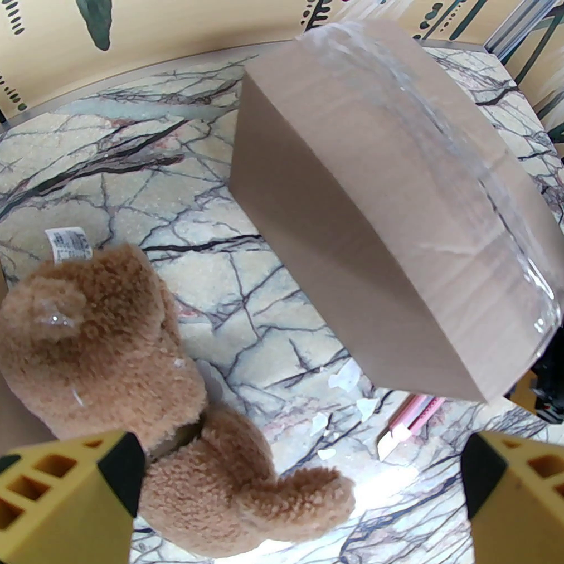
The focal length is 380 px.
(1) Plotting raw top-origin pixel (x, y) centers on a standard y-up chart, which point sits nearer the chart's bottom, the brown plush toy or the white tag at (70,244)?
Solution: the white tag
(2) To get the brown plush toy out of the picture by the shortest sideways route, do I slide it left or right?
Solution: left
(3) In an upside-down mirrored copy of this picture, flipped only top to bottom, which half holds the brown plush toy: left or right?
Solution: left
